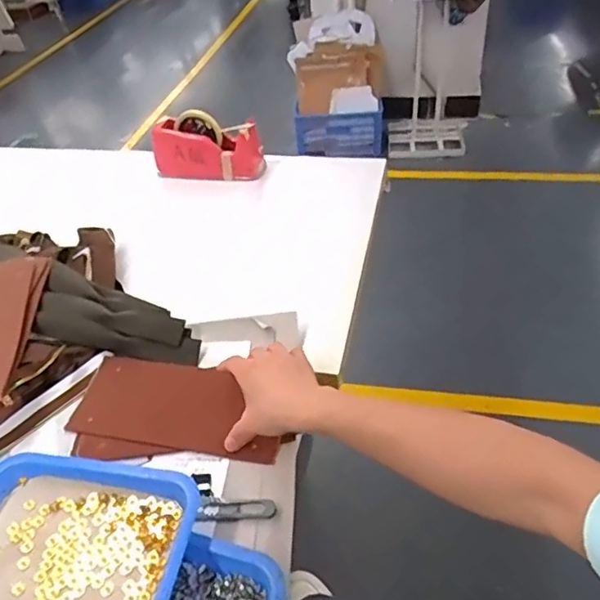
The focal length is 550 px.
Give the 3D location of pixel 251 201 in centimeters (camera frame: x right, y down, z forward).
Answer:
(-9.3, -18.9, 106.2)

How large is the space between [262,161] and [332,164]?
5.06 inches

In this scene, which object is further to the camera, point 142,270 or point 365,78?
point 365,78

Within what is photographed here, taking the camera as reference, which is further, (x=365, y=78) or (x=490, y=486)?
(x=365, y=78)

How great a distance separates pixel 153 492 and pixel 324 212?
26.50 inches

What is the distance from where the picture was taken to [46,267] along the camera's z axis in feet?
2.473

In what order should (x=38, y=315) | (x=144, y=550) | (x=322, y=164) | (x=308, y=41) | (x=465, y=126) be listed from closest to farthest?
1. (x=144, y=550)
2. (x=38, y=315)
3. (x=322, y=164)
4. (x=308, y=41)
5. (x=465, y=126)

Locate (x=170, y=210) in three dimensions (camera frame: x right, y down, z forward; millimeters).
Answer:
(-243, -168, 1040)

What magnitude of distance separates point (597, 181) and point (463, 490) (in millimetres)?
1967

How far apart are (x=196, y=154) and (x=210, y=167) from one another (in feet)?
0.111

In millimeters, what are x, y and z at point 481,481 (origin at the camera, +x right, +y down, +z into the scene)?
(146, 145, 445)

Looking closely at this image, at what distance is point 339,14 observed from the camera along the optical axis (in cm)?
219.6

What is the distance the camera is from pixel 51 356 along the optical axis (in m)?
0.681

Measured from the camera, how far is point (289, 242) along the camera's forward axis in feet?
3.652

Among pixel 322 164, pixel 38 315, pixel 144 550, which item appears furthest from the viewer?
pixel 322 164

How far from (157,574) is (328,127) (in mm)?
1997

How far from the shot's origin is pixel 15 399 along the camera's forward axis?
2.092 ft

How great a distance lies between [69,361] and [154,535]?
0.886 ft

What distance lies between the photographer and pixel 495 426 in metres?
0.452

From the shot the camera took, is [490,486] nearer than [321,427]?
Yes

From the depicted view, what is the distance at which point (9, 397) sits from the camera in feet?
2.066

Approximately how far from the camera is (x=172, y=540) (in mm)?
510

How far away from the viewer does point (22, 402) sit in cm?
64.9
